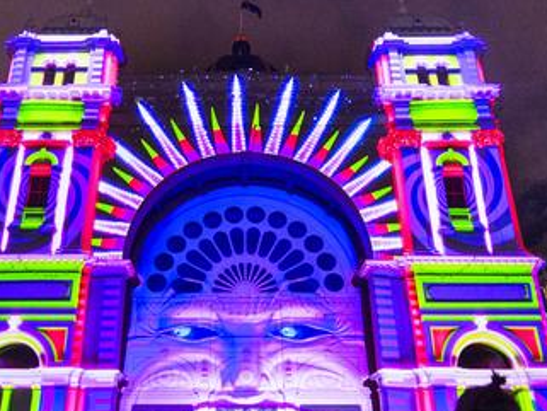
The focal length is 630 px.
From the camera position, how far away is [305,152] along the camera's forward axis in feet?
80.3

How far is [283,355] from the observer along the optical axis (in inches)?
881

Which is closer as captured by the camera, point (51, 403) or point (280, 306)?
point (51, 403)

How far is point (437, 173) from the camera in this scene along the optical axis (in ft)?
79.1

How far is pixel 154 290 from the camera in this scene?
23.5 m

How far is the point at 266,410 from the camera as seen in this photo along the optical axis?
21632 millimetres

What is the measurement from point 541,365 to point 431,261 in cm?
468

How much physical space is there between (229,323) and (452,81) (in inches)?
530

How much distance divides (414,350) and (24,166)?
15399mm

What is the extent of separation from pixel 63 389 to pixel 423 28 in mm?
20624

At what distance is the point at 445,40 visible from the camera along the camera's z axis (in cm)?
2709

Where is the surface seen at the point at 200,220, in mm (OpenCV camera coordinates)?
(-2907, 606, 24905)

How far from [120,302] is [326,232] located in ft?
27.9

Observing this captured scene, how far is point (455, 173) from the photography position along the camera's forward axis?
24440 mm

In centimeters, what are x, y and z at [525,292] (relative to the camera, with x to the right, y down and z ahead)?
(854, 296, 2195)

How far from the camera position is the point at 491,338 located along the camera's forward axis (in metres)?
21.2

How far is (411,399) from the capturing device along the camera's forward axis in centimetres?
2025

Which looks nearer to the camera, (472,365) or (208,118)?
(472,365)

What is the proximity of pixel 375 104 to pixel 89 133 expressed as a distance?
37.2ft

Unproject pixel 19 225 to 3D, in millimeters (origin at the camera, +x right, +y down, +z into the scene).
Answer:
(-9034, 725, 22074)

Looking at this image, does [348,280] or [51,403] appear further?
[348,280]
